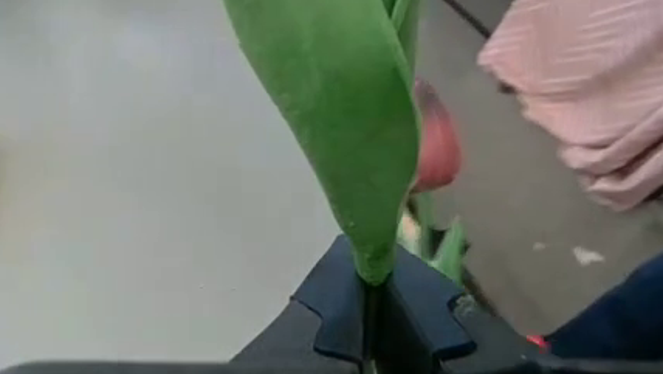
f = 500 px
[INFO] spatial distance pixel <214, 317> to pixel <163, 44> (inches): 15.0
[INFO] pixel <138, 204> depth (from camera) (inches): 18.7
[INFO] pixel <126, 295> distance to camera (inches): 16.4
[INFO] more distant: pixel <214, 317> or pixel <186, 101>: pixel <186, 101>
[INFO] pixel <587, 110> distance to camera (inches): 80.3
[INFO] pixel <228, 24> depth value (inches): 27.4
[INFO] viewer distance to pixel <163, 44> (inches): 25.0
